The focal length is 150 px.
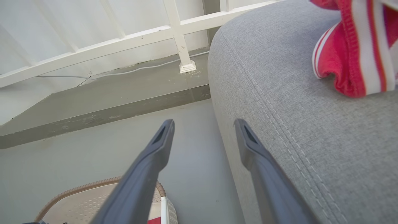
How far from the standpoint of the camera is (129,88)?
663 millimetres

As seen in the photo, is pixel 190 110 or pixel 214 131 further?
pixel 190 110

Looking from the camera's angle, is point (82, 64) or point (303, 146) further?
point (82, 64)

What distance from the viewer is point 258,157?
0.247ft

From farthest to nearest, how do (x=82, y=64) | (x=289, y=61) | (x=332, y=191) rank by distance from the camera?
(x=82, y=64), (x=289, y=61), (x=332, y=191)

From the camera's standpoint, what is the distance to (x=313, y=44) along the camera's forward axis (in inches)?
6.34

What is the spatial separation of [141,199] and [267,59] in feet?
0.61

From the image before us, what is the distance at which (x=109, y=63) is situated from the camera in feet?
2.78

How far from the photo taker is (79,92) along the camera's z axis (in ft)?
2.40

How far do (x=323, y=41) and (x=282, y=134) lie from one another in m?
0.09

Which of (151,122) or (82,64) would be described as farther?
(82,64)

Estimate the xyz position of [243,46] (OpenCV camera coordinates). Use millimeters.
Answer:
(65, -95, 222)

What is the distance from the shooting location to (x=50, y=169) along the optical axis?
1.761 ft

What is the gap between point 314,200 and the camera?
0.10 metres

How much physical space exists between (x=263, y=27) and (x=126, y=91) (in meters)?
0.60

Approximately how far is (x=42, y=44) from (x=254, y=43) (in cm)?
99.3

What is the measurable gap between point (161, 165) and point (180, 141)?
44.2cm

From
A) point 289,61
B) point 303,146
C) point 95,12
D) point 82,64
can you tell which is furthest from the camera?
point 82,64

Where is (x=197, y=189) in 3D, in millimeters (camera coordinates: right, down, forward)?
(-6, 213, 411)

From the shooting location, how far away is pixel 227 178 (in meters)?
0.42

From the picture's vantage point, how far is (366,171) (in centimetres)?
8.7

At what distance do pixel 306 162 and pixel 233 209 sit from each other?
1.067 feet

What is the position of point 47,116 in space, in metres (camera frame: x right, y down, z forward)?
(-0.672, 0.023, 0.640)
